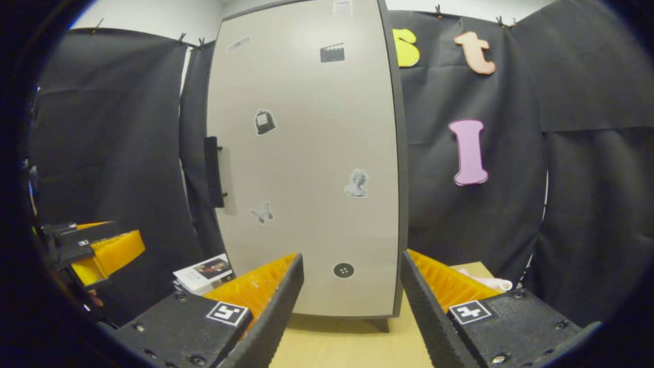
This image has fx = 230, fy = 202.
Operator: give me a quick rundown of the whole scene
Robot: A pale cabinet door with grey stickers stands in the middle, with black cloth hung around it and a few colourful letters on the right. Black and orange gripper fingers with square markers reach in from the bottom. A printed item lies on the left, and another black and orange device is at the left edge.
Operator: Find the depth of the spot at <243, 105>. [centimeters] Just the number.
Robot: 33.6
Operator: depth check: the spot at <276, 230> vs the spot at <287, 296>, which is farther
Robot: spot at <276, 230>
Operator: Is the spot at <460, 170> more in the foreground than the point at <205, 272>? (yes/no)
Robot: no
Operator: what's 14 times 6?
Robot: 84
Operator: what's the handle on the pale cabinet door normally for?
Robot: It's for pulling the door open or pushing it shut.
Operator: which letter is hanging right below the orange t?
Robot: The pink letter I is below the orange t.
